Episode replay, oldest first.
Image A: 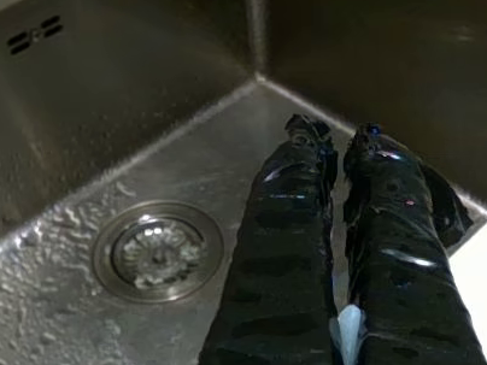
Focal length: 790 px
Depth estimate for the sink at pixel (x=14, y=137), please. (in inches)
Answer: 25.4 inches
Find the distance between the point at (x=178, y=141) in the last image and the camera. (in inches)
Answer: 30.4 inches
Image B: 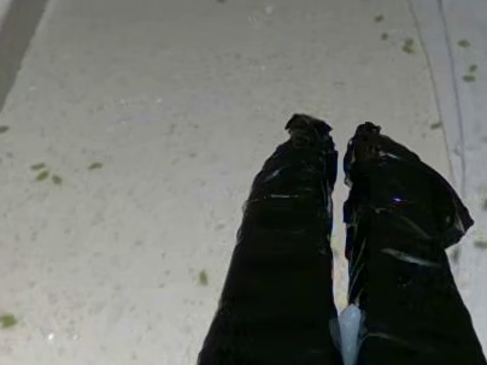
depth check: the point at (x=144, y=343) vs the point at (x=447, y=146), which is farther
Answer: the point at (x=447, y=146)
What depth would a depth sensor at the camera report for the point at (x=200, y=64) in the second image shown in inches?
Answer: 20.6 inches
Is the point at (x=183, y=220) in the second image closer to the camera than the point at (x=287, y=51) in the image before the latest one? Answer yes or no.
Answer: yes
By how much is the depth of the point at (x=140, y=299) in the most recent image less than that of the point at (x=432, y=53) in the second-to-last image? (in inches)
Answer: 11.1 inches
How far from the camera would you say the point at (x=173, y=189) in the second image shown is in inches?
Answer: 17.3 inches
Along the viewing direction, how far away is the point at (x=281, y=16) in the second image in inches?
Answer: 22.1 inches
